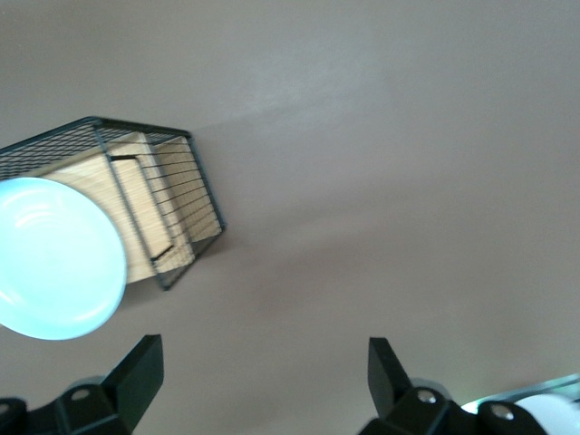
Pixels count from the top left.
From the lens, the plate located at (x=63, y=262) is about thirty-nine centimetres away.
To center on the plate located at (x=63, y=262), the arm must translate left.
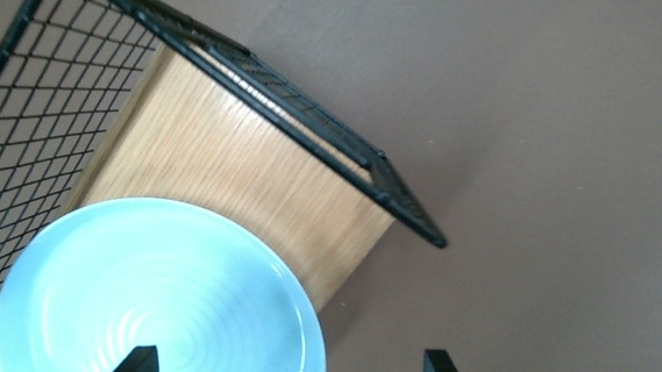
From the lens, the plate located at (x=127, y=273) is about twenty-five centimetres away.
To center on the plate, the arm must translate left.
